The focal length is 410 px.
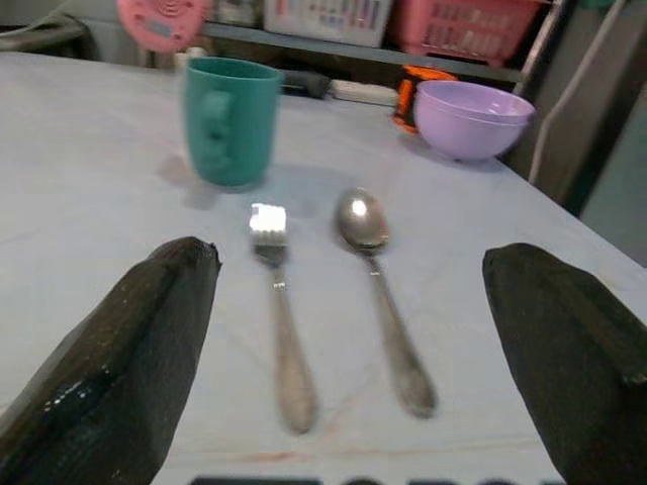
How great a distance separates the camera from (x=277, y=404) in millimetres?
172

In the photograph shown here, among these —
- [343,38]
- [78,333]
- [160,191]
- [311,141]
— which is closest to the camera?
[78,333]

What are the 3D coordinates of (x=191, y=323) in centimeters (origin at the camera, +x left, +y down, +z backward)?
(2.6, 1.7, -8.1)

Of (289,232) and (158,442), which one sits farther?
(289,232)

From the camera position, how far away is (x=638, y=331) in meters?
0.063

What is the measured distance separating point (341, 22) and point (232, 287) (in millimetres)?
568

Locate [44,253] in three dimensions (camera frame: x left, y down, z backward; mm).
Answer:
(156, 9, -228)

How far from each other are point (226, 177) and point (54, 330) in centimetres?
17.1

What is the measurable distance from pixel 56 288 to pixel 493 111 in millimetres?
500

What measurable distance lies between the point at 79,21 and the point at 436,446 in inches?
40.32

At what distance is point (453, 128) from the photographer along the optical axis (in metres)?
0.463

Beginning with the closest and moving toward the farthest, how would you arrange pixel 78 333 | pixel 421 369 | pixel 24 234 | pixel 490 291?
pixel 78 333
pixel 490 291
pixel 421 369
pixel 24 234

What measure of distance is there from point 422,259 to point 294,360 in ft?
0.430

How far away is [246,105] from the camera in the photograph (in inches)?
11.27

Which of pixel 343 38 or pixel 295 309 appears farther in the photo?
pixel 343 38

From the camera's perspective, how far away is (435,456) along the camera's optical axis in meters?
0.163

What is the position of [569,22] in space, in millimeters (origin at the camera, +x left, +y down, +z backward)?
(-401, -349, -659)

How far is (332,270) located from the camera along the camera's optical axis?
0.258 meters

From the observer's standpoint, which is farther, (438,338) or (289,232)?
(289,232)

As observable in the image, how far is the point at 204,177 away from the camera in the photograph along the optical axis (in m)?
0.329

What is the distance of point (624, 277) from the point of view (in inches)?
12.53

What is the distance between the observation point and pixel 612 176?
0.621 metres

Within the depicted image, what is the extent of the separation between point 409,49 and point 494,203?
0.404m
